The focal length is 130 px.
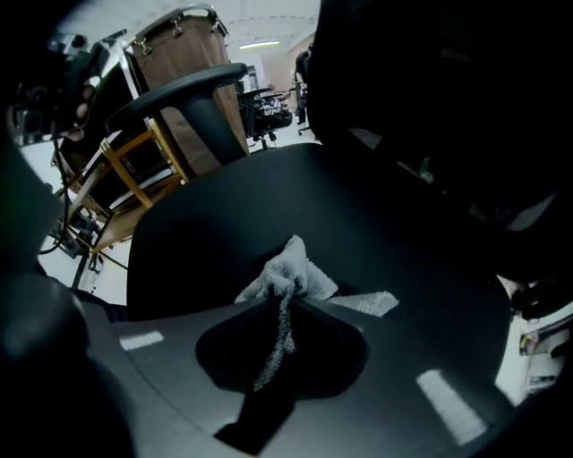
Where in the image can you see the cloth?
(292, 269)

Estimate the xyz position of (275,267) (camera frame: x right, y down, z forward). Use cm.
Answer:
(-1.0, 3.3, 11.1)

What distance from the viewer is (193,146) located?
0.45 m

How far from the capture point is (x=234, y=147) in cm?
24.9

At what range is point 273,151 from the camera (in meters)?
0.25

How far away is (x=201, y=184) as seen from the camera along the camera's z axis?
20.5 centimetres

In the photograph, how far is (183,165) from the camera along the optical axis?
45.7cm

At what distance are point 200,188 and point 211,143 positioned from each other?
0.10 m

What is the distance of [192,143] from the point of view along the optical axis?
0.44 m

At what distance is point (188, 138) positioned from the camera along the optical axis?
16.43 inches

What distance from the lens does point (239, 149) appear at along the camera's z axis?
0.26 metres

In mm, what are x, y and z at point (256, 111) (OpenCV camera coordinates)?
(-230, -862, 800)

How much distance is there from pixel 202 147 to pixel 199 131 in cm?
38.5
